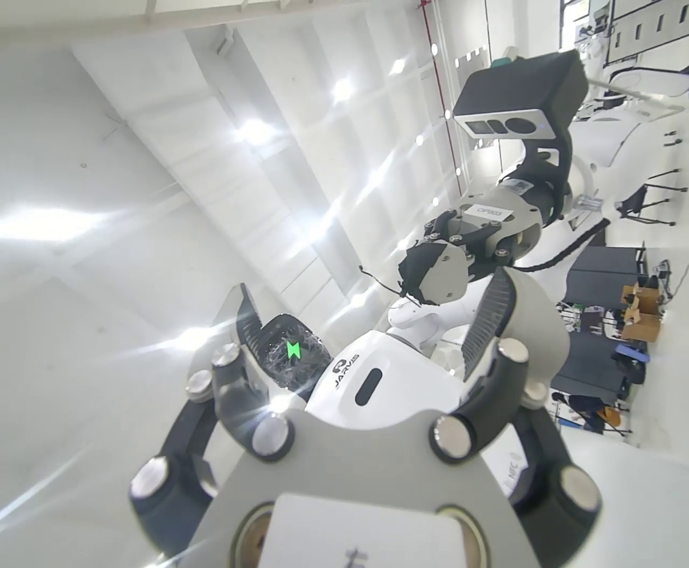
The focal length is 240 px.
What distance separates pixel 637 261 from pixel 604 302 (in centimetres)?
85.8

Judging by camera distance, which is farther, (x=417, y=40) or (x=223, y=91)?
(x=417, y=40)

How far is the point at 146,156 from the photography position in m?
3.54

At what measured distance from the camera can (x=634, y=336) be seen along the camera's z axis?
341.9 cm

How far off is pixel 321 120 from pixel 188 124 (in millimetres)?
2369

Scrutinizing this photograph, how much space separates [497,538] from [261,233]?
5.01m

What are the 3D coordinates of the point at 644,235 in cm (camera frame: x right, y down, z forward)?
(452.4, -48.7, 388.7)

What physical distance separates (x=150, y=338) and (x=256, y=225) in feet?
7.79

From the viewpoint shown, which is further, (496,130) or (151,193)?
(151,193)

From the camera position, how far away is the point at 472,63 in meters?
6.61

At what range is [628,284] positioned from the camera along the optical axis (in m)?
3.87

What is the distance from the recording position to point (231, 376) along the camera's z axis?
0.07 m

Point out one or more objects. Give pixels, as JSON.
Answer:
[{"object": "zip tie", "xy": [379, 282]}]

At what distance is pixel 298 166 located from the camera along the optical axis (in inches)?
191.41

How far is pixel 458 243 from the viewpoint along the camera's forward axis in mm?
176

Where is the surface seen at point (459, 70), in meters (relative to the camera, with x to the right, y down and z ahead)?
(2.705, -5.578, 6.869)

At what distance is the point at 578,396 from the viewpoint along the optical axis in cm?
420.3

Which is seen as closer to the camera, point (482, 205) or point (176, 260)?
point (482, 205)
